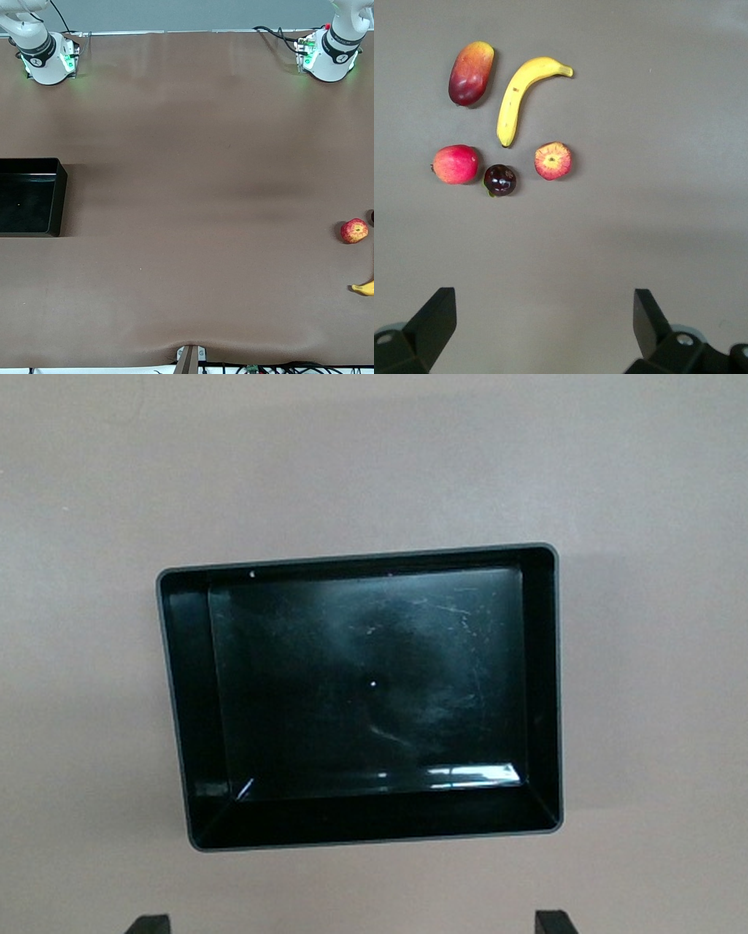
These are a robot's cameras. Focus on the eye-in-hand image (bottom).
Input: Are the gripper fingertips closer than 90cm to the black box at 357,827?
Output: yes
